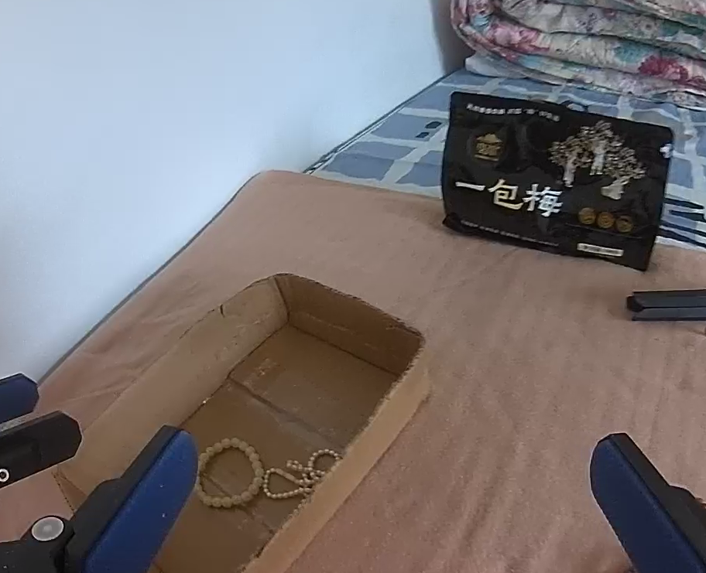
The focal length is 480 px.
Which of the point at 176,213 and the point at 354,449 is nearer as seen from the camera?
the point at 354,449

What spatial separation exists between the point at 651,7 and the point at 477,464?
0.937m

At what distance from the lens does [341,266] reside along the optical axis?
50.9 centimetres

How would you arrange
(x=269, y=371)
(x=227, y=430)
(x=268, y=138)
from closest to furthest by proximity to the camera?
(x=227, y=430)
(x=269, y=371)
(x=268, y=138)

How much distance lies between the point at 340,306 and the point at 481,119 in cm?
24.4

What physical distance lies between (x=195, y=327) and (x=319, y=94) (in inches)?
20.11

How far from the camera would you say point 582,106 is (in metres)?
0.822

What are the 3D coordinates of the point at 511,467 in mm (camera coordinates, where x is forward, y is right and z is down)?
(304, 109, 127)

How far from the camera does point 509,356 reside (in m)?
0.382

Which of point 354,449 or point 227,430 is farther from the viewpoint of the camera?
point 227,430

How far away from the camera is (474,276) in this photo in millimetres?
464

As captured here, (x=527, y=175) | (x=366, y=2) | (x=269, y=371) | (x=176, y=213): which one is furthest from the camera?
(x=366, y=2)

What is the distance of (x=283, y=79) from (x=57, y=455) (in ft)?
2.118

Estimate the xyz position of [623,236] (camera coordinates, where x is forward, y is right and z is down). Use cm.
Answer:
(41.3, 26.5, -5.1)

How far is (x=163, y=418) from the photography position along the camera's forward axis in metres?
0.361

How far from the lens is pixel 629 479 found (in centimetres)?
8.1

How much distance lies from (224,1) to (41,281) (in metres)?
0.415

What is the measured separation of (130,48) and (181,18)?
0.082 meters

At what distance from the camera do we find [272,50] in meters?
0.632

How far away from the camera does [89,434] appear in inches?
12.24

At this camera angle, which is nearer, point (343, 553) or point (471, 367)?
point (343, 553)

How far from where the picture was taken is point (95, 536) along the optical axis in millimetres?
67

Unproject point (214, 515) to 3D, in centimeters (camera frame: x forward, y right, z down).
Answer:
(30.3, -10.2, 16.3)
